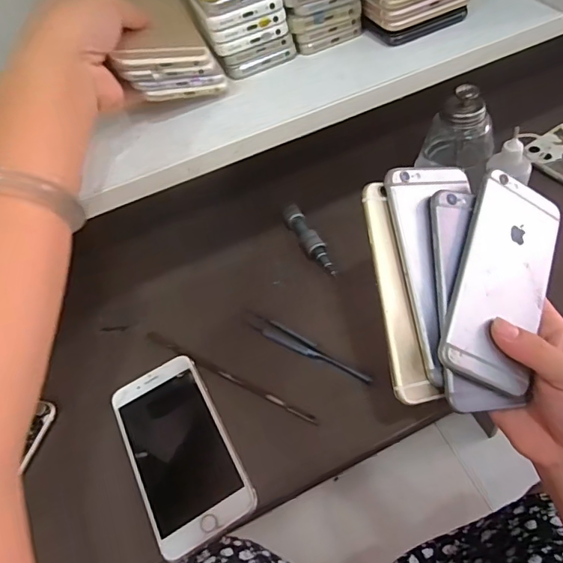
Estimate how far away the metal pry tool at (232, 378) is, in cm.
36.6
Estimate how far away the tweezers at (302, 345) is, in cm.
36.7
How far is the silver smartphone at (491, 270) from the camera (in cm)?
29.2
